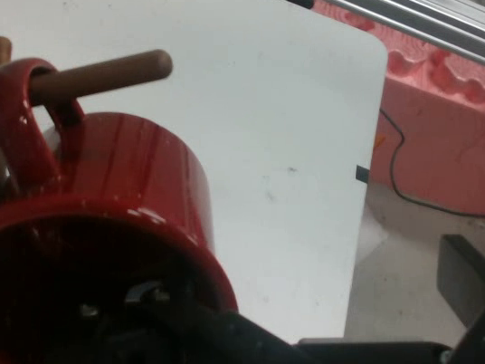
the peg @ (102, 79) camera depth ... 0.166 m
